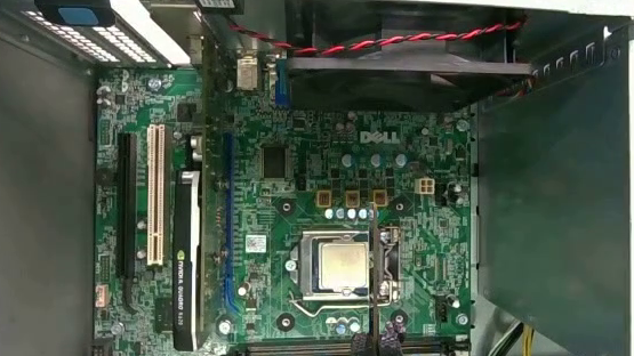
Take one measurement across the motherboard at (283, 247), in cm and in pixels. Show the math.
Real size ≈ 24.3 cm
Edges: (96, 238), (468, 257)
Size in the image = √((468 - 96)² + (257 - 238)²) = 372 px
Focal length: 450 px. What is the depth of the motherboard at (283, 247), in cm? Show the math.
Depth = focal length × real size / size in the image = 450 × 24.3 / 372 = 29.4 cm
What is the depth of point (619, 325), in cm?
17.5
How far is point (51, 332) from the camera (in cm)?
24.0
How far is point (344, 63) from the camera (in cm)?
15.7
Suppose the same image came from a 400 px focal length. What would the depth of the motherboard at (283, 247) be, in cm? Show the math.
Depth = focal length × real size / size in the image = 400 × 24.3 / 372 = 26.1 cm
